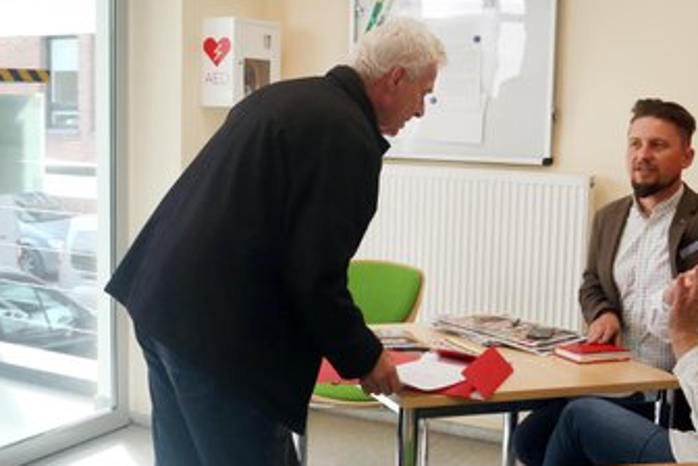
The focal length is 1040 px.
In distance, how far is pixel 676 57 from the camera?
4.22 m

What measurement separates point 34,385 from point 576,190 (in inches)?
94.6

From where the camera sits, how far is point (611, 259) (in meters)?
3.37

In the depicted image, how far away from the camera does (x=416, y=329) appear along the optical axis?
3.16 meters

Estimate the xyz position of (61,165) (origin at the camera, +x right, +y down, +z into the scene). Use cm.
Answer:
(-121, -28, 425)

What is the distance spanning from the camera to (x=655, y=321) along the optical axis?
10.6 feet

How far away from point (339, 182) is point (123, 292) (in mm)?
659

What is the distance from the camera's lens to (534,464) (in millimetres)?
3197

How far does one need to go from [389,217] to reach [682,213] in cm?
175

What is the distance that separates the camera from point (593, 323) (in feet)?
10.8

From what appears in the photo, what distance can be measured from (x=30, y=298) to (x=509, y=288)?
80.2 inches

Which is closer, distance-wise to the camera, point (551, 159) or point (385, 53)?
point (385, 53)

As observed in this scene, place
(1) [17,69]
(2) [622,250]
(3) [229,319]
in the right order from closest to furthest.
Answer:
(3) [229,319] < (2) [622,250] < (1) [17,69]

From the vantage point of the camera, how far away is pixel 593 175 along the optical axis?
442 cm

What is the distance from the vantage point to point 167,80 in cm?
448

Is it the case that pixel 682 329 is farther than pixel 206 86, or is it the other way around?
pixel 206 86

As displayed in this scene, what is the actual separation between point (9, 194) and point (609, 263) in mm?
2257

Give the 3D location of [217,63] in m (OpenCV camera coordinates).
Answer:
(-0.59, -0.75, 4.54)

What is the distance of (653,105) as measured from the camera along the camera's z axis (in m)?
3.23

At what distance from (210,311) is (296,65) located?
291 cm

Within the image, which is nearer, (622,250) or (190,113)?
(622,250)

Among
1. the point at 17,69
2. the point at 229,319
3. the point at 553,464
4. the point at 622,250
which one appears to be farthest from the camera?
the point at 17,69

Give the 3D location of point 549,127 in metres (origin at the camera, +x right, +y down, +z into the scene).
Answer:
(0.84, -0.45, 4.47)
